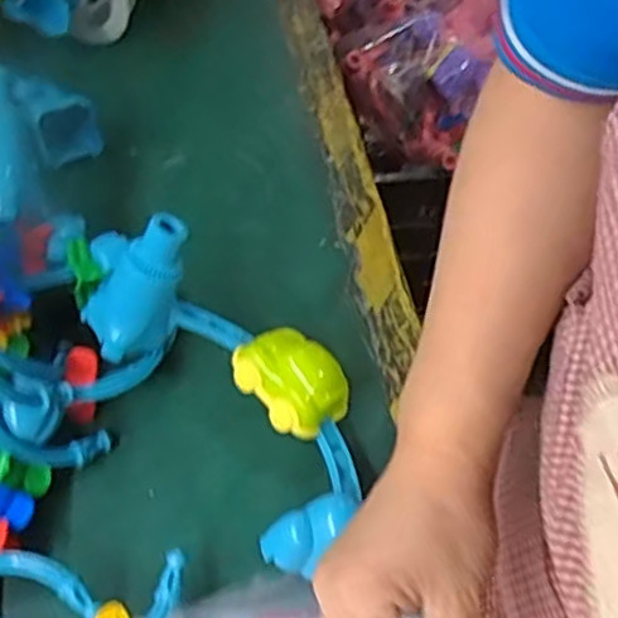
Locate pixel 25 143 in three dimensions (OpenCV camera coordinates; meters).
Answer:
(-0.215, -0.126, 0.588)

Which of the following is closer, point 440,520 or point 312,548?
point 440,520

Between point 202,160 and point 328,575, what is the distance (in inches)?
19.51

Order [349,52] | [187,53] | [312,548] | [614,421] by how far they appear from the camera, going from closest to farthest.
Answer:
[614,421]
[312,548]
[187,53]
[349,52]

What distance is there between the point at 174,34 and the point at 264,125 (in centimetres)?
14.8

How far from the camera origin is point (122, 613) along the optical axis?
0.463m

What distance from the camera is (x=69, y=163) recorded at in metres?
0.687

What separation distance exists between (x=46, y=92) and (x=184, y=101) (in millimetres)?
143

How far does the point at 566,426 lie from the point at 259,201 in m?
0.444

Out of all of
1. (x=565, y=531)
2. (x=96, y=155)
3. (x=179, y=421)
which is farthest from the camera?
(x=96, y=155)

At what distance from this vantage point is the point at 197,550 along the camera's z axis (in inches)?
20.67

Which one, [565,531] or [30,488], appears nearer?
[565,531]

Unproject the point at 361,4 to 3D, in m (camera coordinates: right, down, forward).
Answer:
(0.087, -0.517, 1.345)

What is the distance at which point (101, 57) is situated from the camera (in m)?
0.750

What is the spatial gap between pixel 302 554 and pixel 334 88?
478 mm

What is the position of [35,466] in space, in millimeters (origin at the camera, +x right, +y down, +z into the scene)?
(-180, 104, 510)

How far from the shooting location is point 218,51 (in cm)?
82.0

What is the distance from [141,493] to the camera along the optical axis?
0.544 meters

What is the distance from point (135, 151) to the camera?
713 mm

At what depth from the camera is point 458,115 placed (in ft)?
3.909

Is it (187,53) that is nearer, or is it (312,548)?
(312,548)

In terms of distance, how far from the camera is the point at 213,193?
28.05 inches

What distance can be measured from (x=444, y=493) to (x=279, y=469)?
0.265 m
